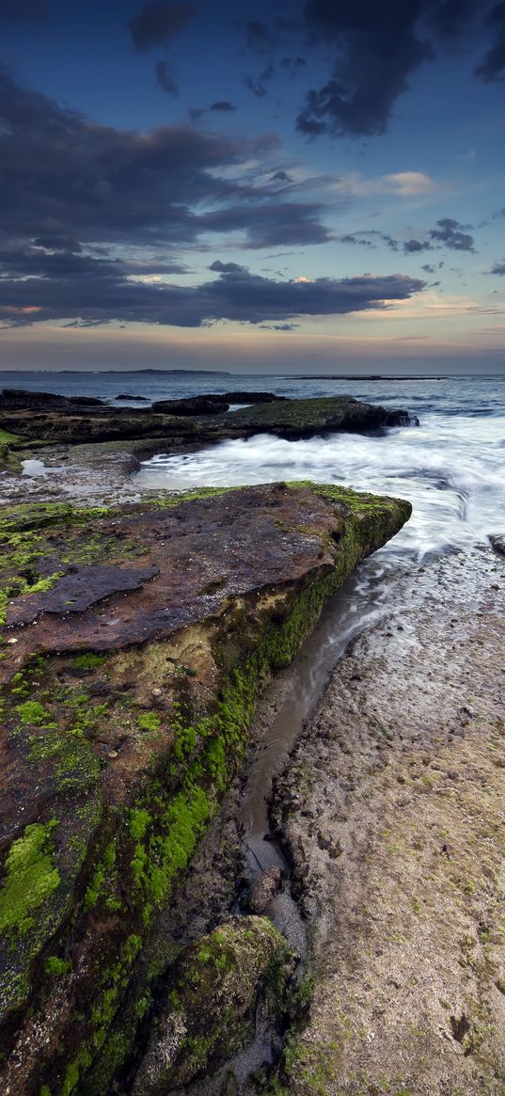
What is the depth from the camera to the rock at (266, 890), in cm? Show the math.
Edge pixels: (278, 867), (252, 911)
True size parallel to the image plane ≈ 27.9 cm
Apparent size = √((278 − 252)² + (911 − 867)²) = 51 px
Focal length ≈ 520 px
Depth = focal length × true size ÷ apparent size = 520 × 27.9 ÷ 51 = 284.5 cm
